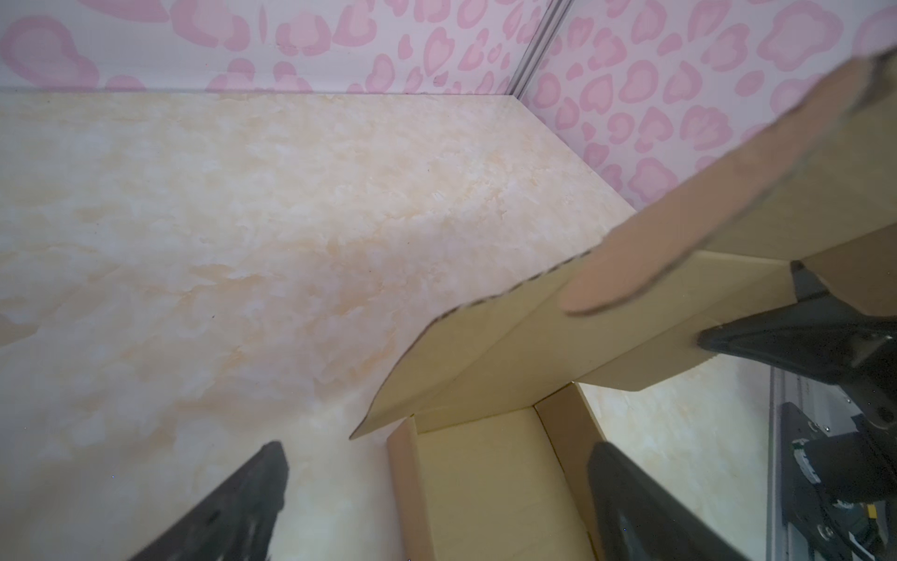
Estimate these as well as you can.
How far away does the box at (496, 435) sit from the point where this was shot?
[1] 120 cm
[2] 25 cm
[3] 55 cm
Answer: 2
From the wrist camera view, is the box on the gripper's left side?
[1] No
[2] Yes
Answer: 1
